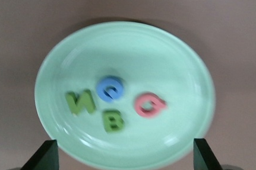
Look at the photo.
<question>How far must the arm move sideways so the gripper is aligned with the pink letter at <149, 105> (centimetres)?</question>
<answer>2.2 centimetres to the right</answer>
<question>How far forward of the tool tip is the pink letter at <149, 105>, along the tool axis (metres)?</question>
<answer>0.117 metres</answer>
